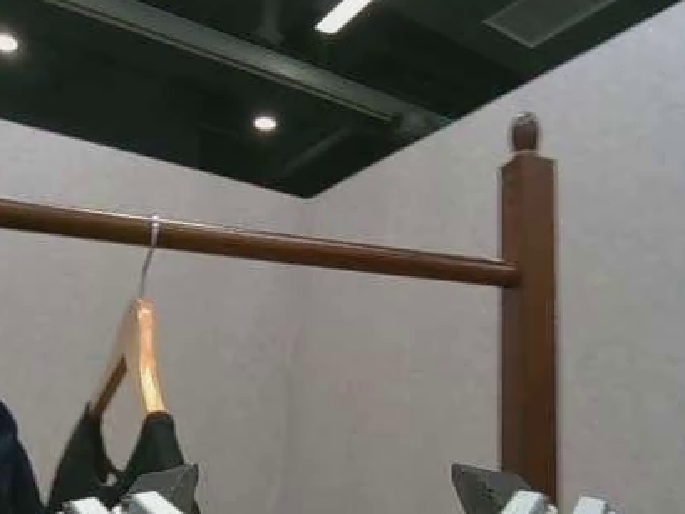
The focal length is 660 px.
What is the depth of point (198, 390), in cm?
237.0
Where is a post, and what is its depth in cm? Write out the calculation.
Pixel: (528, 176)
Opposite edges: (501, 308), (555, 308)
Size in the image = 555 - 501 = 54 px
Actual size ≈ 4.4 cm
Depth = focal length * actual size / size in the image = 660 * 4.4 / 54 = 53.8 cm
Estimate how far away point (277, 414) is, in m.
2.52
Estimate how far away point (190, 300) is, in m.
2.39
